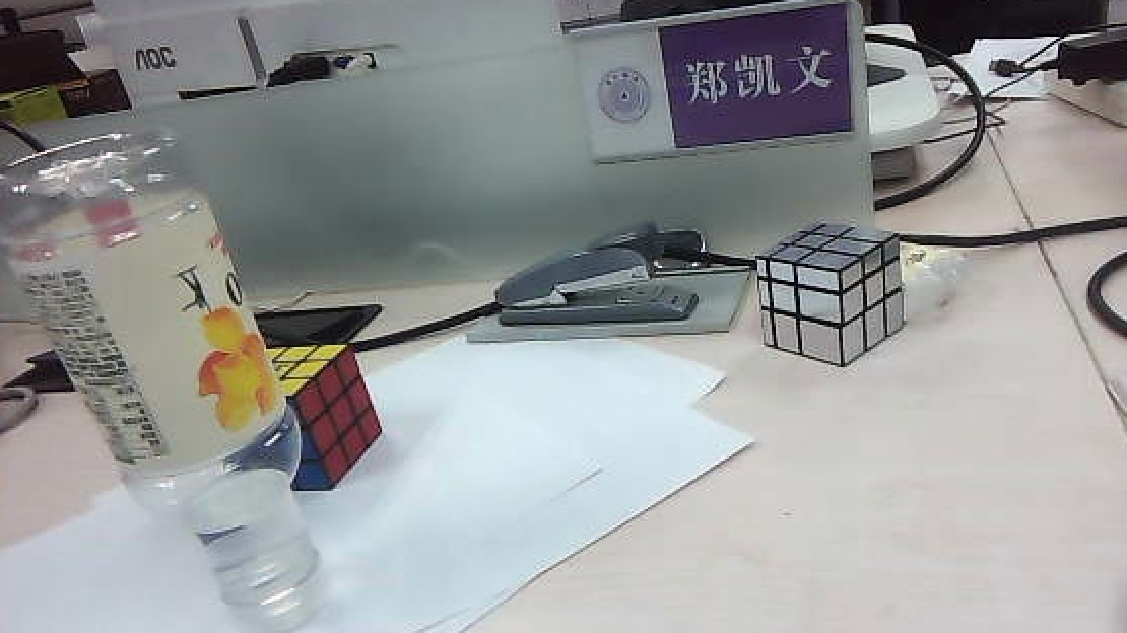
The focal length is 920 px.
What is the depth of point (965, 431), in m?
0.429
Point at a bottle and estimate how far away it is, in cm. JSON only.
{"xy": [114, 244], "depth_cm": 29.6}
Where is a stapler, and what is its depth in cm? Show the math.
Pixel: (598, 285)
Opposite edges: (599, 237), (601, 320)
Apparent span = √((601 - 599)² + (320 - 237)²) = 83 px
Actual span ≈ 5.4 cm
Distance = focal length × actual span / apparent span = 920 × 5.4 / 83 = 59.9 cm
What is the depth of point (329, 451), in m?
0.481
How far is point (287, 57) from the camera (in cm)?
84.4
